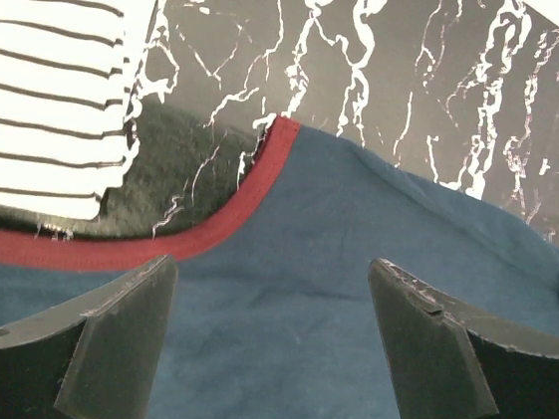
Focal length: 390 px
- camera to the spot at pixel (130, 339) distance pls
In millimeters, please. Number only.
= 104
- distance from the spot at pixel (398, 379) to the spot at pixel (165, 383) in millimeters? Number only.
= 195
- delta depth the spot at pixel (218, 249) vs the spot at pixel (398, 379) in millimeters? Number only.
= 152
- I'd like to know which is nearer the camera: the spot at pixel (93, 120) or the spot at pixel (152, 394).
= spot at pixel (93, 120)
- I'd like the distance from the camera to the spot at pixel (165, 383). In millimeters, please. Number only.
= 261
